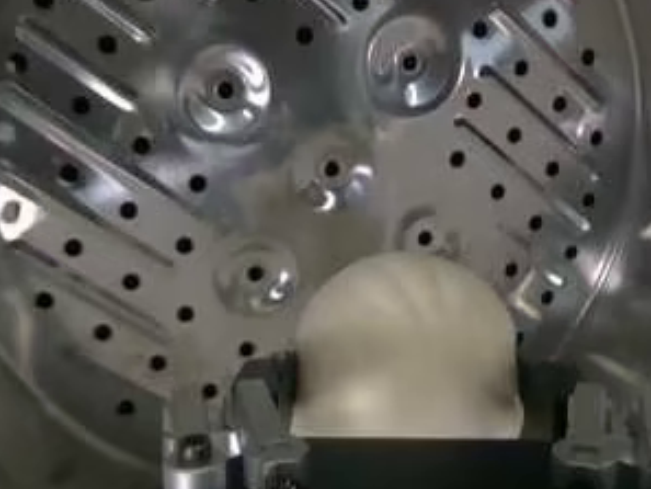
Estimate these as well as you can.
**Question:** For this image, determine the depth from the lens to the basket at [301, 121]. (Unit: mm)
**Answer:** 279 mm

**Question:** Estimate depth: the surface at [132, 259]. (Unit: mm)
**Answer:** 281 mm

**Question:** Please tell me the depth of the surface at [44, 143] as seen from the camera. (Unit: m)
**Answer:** 0.262 m

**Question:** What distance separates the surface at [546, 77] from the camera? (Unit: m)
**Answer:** 0.294 m

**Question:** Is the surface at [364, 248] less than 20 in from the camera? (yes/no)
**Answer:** yes

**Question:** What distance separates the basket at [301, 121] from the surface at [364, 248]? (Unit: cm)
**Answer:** 6.0 cm

